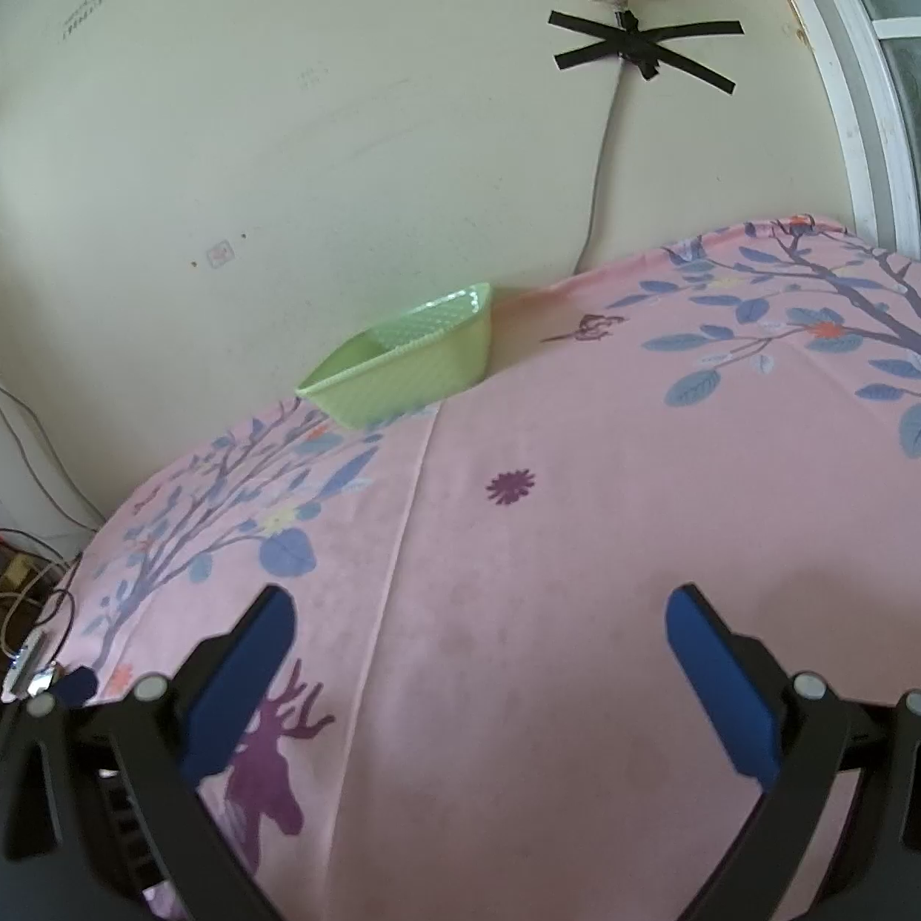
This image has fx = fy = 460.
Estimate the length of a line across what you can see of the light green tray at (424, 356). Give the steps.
Actual size ≈ 15.8 cm
Opposite edges: (311, 400), (490, 328)
Apparent size = √((490 - 311)² + (400 - 328)²) = 193 px
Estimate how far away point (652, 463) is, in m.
0.201
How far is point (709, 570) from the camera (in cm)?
14.5
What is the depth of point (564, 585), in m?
0.168
